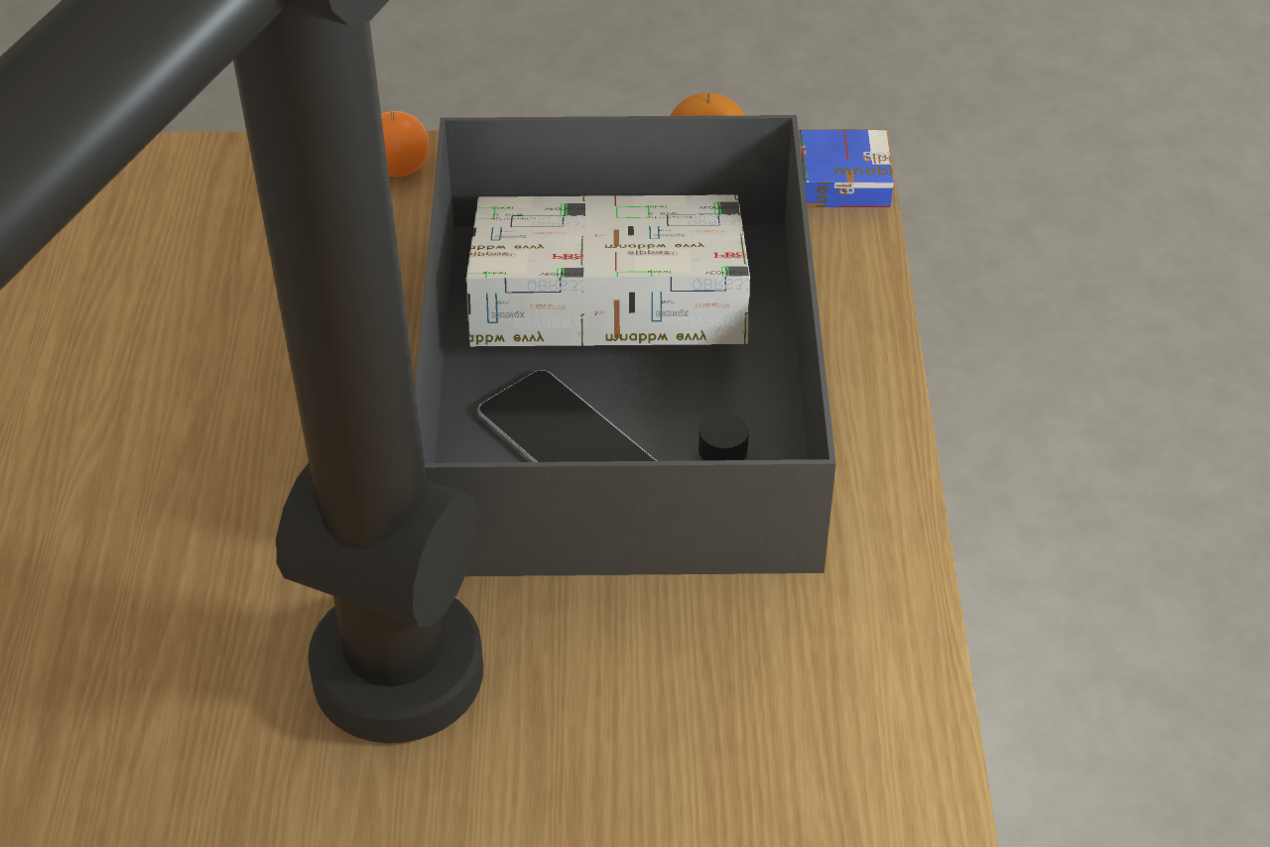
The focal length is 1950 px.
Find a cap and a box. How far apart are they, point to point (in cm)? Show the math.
Cap: pixel (723, 437), depth ≈ 151.6 cm
Box: pixel (607, 271), depth ≈ 153.4 cm
Gap in the image plane ≈ 15.9 cm
Depth gap = 153.4 - 151.6 = 1.8 cm
Total distance = √(gap in the image plane² + depth gap²) = √(15.9² + 1.8²) = 16.0 cm
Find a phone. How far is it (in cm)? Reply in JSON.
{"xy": [555, 423], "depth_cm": 154.7}
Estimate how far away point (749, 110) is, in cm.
320.6
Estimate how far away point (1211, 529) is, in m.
2.577
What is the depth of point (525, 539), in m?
1.423
